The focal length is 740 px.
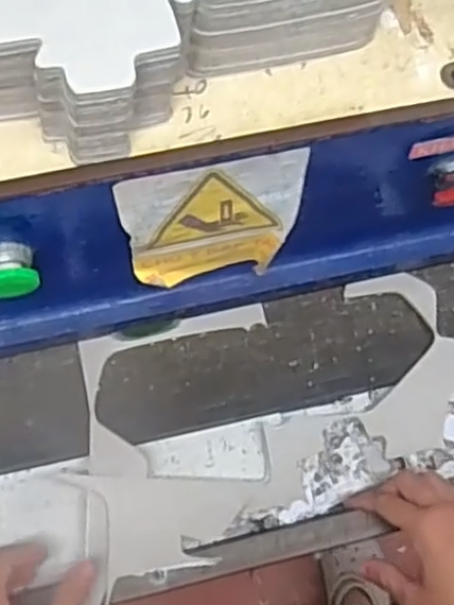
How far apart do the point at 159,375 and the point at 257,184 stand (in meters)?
0.236

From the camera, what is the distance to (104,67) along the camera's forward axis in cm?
39.3

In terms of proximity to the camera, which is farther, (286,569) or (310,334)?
(286,569)

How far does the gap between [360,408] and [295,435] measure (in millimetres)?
63

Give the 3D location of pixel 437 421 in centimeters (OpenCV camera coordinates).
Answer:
(18.8, 10.5, 67.3)

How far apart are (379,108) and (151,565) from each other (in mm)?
392

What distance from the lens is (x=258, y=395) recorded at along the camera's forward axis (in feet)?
2.184

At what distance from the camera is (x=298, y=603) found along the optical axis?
144.9 centimetres

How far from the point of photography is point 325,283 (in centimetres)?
64.6

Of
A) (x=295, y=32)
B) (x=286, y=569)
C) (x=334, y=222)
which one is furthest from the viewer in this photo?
(x=286, y=569)

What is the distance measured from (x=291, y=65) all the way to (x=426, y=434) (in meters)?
0.357

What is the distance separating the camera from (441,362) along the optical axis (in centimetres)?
67.6

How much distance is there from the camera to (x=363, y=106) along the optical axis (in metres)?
0.476

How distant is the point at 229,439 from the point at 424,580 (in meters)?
0.197

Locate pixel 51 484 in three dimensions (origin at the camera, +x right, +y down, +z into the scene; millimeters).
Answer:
(-150, 154, 663)

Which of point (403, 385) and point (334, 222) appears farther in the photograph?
point (403, 385)

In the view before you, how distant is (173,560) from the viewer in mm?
615

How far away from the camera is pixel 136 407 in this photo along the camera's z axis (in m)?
0.658

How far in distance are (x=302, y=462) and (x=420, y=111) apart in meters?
0.333

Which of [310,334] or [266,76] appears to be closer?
[266,76]

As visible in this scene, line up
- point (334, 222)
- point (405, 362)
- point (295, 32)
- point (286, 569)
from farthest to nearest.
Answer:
point (286, 569) > point (405, 362) > point (334, 222) > point (295, 32)

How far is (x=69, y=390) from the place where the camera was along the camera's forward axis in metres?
0.662

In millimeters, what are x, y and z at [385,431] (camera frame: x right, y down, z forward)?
(140, 113, 669)
